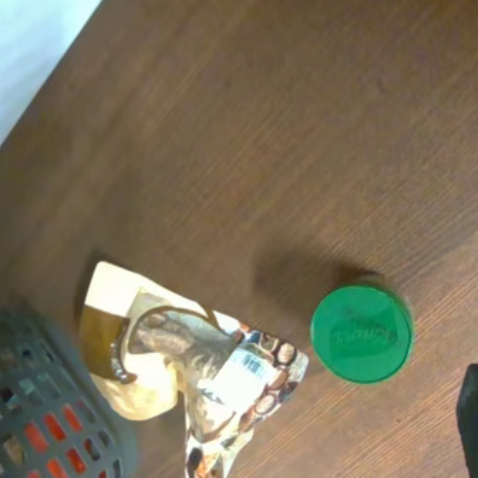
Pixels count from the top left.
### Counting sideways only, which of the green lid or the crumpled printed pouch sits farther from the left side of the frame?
the green lid

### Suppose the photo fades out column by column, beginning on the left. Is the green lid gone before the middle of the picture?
no

